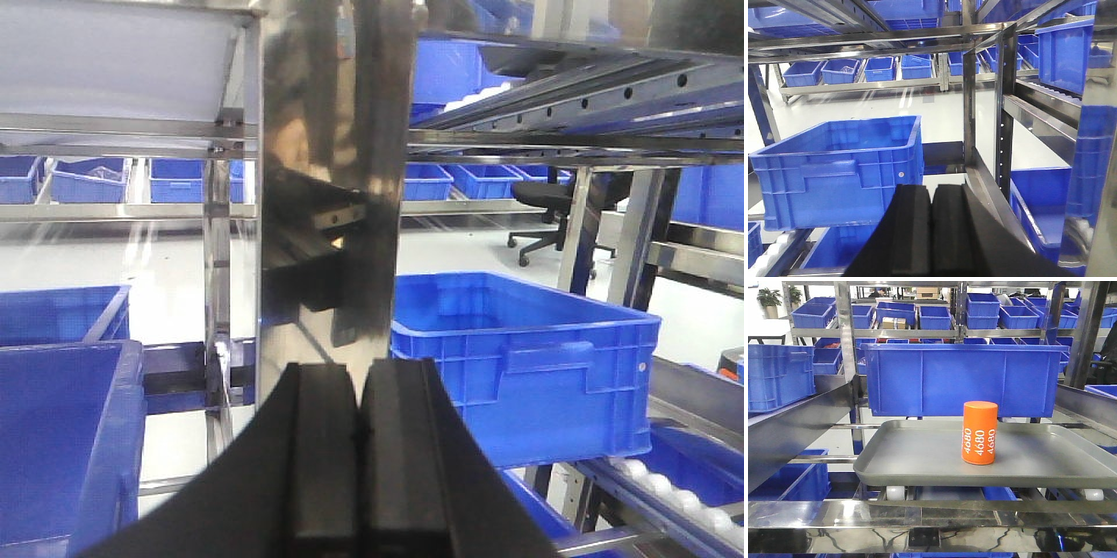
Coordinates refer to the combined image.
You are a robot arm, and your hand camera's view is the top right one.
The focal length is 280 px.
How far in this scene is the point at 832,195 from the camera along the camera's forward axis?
0.57m

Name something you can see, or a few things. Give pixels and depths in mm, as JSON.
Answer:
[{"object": "blue bin", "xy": [841, 167], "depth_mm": 555}]

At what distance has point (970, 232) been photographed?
8.4cm

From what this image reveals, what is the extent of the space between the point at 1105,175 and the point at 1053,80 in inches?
26.10

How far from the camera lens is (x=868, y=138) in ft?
3.13

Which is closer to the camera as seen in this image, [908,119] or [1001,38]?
[1001,38]

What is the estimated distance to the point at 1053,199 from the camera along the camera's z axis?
4.201 feet

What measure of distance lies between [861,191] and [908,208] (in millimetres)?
505

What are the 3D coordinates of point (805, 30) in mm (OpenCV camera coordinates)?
(-244, -194, 559)

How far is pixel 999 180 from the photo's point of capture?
0.92 m

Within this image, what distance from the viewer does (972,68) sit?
88.3 centimetres

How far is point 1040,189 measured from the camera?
127.1cm

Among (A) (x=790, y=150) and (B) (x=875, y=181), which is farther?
(A) (x=790, y=150)

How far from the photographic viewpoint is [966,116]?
950 mm

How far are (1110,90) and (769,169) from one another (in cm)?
57.2

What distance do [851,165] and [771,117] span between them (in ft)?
1.79

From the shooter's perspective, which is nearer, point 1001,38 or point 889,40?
point 889,40

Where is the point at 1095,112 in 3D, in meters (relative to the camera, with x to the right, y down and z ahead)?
(0.149, -0.016, 0.261)
